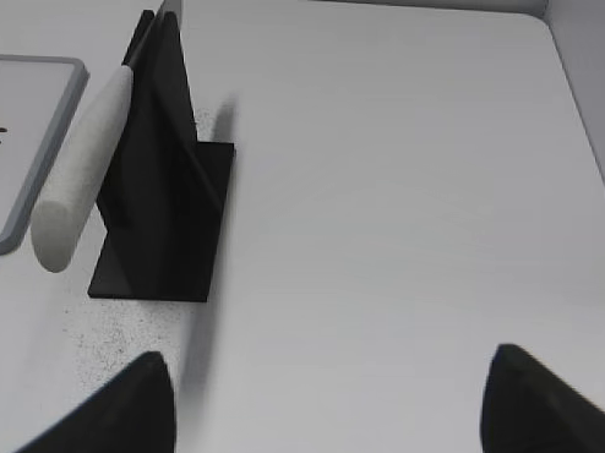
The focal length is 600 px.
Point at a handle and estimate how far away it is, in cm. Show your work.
Location: (69, 195)
Opposite edges: (59, 156), (104, 175)
Span in the image = √((104 - 59)² + (175 - 156)²) = 49 px
Real span ≈ 2.2 cm
Distance from the camera = focal length · real span / span in the image = 600 · 2.2 / 49 = 26.9 cm
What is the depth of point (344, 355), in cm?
38.9
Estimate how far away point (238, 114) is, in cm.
52.6
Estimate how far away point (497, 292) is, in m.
0.425
